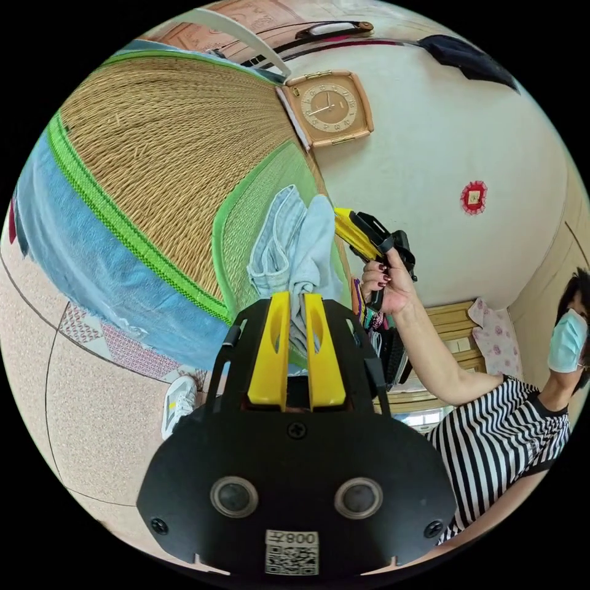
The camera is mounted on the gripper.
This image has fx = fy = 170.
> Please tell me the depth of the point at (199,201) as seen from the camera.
Roughly 12.7 centimeters.
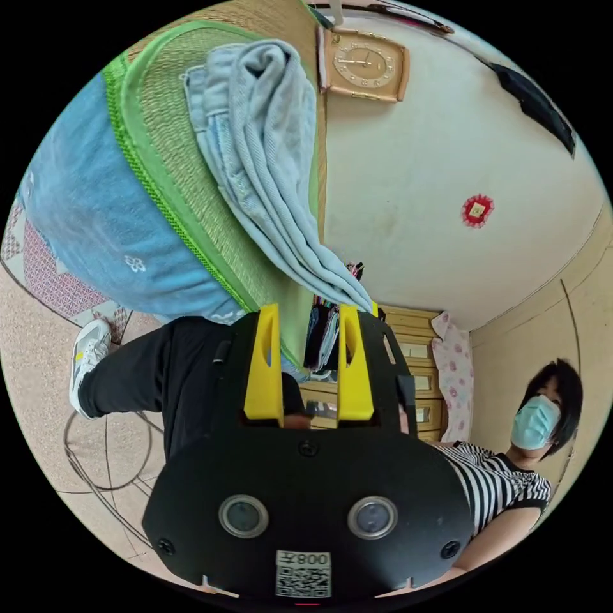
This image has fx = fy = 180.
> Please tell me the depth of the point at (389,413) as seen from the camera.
Roughly 6.0 centimeters.
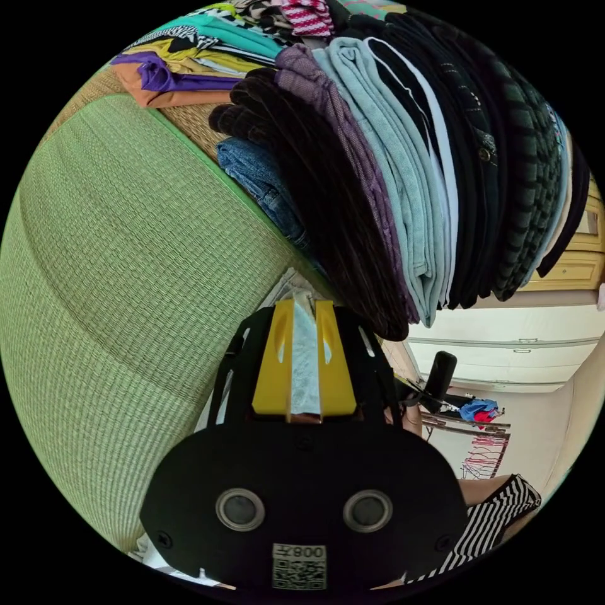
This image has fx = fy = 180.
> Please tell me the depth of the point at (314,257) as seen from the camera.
Roughly 16.3 centimeters.
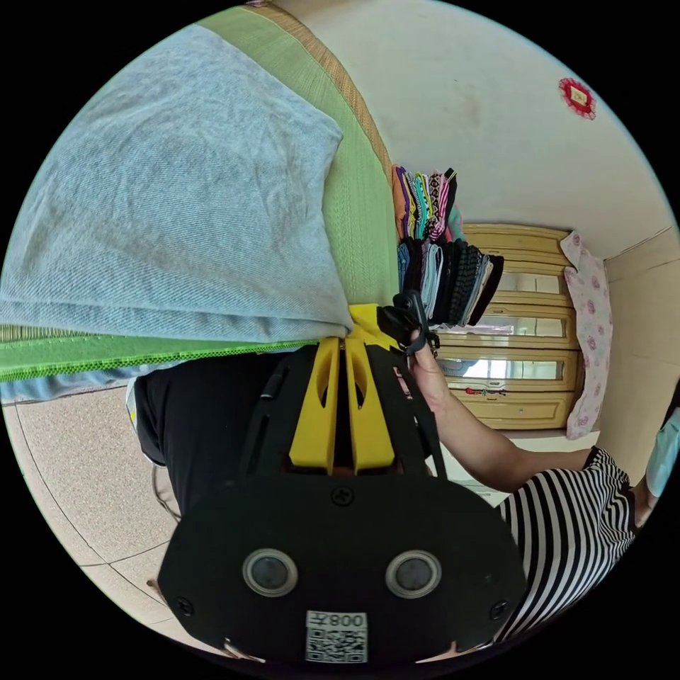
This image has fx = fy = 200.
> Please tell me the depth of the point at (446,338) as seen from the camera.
Roughly 130.8 centimeters.
